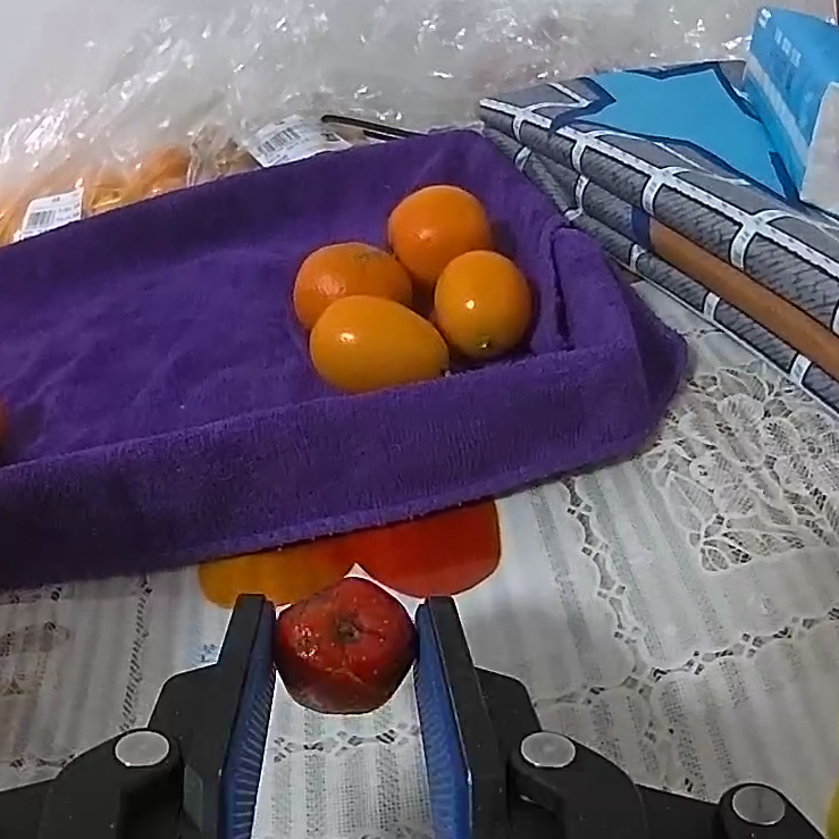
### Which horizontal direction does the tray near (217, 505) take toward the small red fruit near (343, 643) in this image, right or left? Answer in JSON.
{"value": "right"}

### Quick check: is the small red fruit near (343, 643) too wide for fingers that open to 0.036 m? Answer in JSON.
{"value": false}

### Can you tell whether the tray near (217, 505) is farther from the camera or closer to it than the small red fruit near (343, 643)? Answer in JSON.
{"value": "farther"}

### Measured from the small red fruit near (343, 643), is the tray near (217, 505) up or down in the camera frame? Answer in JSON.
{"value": "up"}

